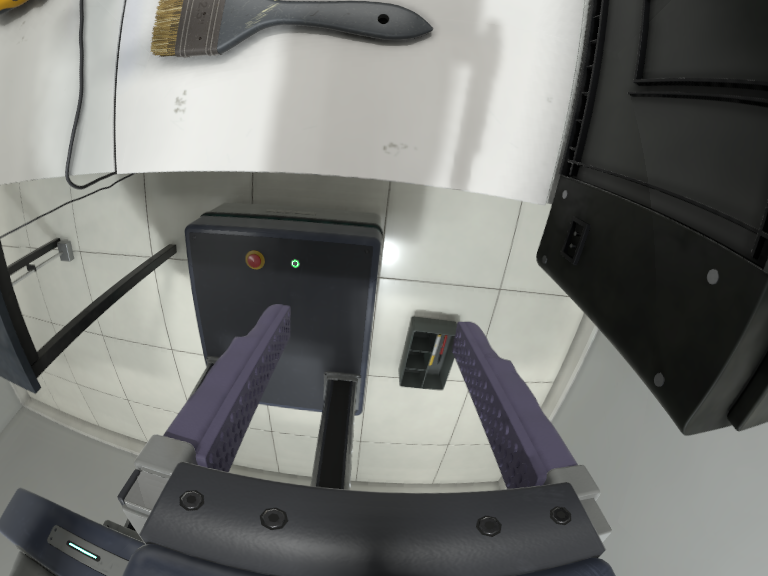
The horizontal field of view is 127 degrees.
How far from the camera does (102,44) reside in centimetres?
15.7

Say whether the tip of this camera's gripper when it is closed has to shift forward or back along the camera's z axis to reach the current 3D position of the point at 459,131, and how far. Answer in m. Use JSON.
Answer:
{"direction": "forward", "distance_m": 0.038}

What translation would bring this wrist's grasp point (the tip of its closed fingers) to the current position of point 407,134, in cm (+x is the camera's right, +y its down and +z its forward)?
(2.0, -11.8, 4.0)

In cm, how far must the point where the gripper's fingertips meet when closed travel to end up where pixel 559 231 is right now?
14.2

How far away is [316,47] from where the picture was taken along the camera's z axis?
0.18 m

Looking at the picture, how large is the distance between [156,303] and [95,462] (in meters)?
1.21

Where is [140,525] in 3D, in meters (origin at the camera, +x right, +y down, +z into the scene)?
(-0.052, 0.050, 0.048)

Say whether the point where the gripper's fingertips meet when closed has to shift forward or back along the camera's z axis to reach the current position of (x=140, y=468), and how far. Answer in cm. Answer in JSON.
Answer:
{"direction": "back", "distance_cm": 11.0}

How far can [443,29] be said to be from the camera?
174 millimetres

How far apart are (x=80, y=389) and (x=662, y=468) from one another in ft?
8.43

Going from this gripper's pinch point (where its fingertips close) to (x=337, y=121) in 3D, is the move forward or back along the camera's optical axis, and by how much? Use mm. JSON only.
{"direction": "forward", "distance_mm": 35}

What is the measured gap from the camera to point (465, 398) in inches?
52.18

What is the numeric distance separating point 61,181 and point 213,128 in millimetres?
1341

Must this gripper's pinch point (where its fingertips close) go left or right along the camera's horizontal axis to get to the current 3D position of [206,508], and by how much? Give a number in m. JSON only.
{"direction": "left", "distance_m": 0.025}

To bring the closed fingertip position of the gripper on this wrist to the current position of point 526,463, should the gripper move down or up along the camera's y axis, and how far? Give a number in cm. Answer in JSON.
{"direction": "down", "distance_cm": 2.7}

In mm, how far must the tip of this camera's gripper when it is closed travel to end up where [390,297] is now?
943

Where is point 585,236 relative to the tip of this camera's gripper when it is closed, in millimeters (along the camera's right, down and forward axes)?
(123, -50, 10)

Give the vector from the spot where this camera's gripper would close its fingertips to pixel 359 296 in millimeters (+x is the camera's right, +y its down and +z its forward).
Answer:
(-52, 0, 646)

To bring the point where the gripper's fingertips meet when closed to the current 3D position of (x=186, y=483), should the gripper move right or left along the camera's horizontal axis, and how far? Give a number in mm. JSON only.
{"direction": "left", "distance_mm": 31}

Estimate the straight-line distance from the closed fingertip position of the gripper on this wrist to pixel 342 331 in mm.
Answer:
702
